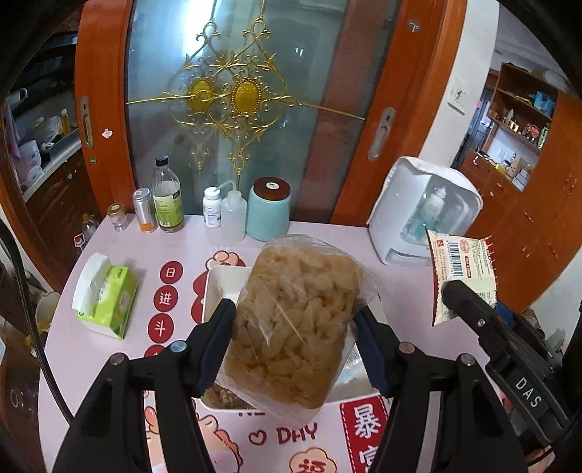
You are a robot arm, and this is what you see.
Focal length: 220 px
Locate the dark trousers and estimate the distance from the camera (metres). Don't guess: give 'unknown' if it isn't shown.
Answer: unknown
From this vantage point, how far off is the surface at <245, 203>?
Answer: about 0.504 meters
Looking at this photo, what's the depth of the surface at <443, 223>?
Answer: about 0.508 meters
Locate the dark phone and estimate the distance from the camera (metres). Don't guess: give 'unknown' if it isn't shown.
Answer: unknown
Locate a teal canister and estimate the distance from the camera (metres). Don't guess: give 'unknown' if it isn't shown.
Answer: <269, 211>, 0.506 meters
